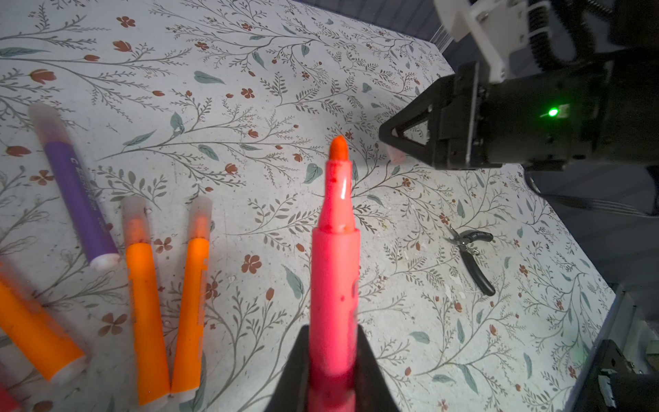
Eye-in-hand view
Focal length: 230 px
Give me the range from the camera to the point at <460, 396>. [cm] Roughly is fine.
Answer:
23 centimeters
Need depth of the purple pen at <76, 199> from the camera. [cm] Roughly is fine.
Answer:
16 centimeters
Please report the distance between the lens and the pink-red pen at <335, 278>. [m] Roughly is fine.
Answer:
0.07 meters
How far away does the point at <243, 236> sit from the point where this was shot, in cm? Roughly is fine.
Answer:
21 centimeters
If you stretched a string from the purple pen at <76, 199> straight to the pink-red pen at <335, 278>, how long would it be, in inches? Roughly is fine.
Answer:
8 inches
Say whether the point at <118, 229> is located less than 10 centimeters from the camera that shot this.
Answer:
no
